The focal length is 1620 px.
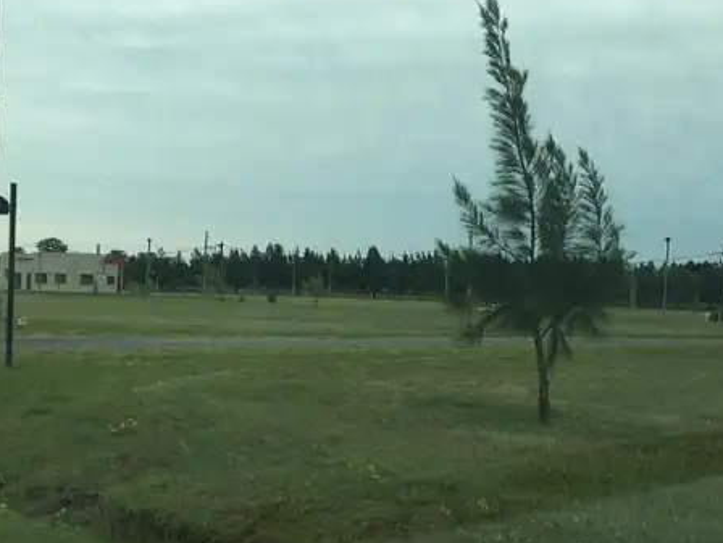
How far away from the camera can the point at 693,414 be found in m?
15.6

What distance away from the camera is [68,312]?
58012 mm

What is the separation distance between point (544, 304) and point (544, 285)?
0.67ft

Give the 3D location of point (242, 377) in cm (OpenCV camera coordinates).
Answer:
(-146, 130, 2008)

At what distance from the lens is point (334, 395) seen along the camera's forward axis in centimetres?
1796

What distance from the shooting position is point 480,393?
18.6 metres

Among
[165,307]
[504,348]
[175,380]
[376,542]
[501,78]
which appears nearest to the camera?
[376,542]

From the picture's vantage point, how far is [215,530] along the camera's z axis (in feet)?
38.8

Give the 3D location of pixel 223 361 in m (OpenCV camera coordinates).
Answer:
(-2.10, 1.36, 24.82)

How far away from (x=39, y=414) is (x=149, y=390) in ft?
5.09

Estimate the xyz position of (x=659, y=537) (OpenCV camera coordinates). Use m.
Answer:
(1.81, 1.61, 10.24)

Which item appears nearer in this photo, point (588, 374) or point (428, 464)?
point (428, 464)

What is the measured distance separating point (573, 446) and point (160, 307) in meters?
59.7

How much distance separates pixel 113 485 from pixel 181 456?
32.4 inches

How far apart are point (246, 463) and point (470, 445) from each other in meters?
1.92

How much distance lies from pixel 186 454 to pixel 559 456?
3271 mm

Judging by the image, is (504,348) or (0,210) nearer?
(0,210)

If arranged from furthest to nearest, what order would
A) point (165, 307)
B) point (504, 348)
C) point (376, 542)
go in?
point (165, 307)
point (504, 348)
point (376, 542)

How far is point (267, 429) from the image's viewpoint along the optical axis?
15.2 meters

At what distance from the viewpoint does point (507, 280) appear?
1713cm

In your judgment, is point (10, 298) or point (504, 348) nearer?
point (10, 298)

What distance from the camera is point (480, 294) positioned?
17344 mm

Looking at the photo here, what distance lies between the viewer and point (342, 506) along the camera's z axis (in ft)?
38.8
